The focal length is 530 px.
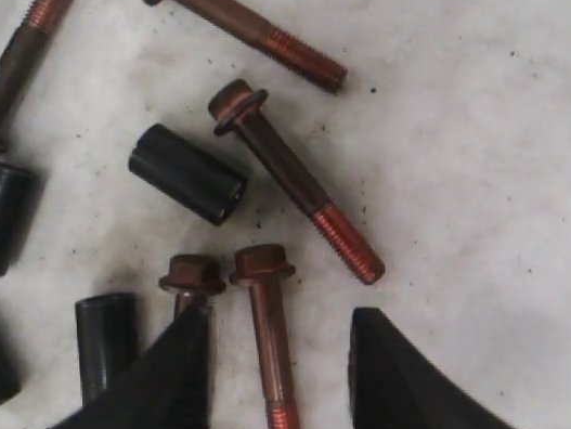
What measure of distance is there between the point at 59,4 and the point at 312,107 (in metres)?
0.088

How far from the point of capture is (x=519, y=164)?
16.7 centimetres

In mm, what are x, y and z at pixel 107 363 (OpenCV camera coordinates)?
(-52, 44, 159)

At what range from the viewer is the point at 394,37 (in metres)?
0.168

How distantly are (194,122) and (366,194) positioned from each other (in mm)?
60

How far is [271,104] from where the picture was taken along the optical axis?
0.170m

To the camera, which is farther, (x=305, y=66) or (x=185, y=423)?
(x=305, y=66)

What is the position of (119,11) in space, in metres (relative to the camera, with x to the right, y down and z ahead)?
(-0.054, -0.067, 0.172)

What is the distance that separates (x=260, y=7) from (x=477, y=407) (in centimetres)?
13.6

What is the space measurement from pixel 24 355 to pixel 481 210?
153mm

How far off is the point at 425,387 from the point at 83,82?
0.143 m

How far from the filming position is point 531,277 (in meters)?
0.167

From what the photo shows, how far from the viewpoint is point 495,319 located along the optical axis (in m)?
0.168

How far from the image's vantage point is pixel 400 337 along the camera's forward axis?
0.329 feet

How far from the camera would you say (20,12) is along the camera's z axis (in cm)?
17.4

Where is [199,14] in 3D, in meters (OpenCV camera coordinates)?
(-0.027, -0.063, 0.165)

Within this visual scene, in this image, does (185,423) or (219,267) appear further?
(219,267)

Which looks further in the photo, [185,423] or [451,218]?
[451,218]

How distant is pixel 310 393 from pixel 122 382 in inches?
3.87

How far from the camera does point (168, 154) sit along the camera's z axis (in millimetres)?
157

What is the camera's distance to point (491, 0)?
0.166m
